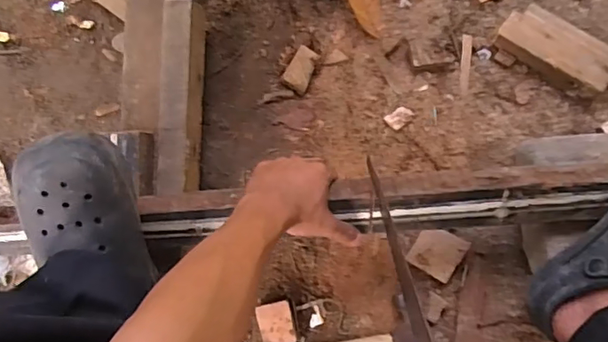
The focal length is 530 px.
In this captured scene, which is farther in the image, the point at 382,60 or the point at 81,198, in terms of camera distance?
the point at 382,60

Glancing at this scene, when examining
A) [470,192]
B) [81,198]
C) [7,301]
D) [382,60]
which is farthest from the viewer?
[382,60]

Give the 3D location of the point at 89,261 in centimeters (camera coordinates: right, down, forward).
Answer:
(-20.4, 8.6, 48.2)

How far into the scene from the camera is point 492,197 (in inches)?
22.94

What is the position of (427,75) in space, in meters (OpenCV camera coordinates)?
(0.164, -0.130, 0.734)

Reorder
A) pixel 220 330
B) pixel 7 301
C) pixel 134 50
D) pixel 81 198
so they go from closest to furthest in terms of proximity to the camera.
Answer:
1. pixel 220 330
2. pixel 7 301
3. pixel 81 198
4. pixel 134 50

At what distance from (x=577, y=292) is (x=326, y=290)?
280 mm

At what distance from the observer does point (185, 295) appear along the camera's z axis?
319 millimetres

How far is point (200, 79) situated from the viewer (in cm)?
67.1

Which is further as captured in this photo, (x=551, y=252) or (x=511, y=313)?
(x=511, y=313)

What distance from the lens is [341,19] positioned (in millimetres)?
741

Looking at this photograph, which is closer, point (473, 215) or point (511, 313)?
point (473, 215)

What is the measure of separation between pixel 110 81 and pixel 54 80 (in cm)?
8.4

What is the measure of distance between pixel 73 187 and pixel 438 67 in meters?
0.50

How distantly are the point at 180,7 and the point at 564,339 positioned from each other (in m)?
0.57

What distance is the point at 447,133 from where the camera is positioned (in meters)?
0.72

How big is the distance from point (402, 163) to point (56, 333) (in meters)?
0.49

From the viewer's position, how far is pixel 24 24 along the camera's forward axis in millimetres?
713

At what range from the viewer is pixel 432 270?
68.1cm

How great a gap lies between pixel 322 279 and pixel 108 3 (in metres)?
0.48

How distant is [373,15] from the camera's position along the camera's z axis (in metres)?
0.74

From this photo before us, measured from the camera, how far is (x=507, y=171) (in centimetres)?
59.8

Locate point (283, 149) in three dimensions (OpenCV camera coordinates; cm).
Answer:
(-2.9, -2.9, 70.8)
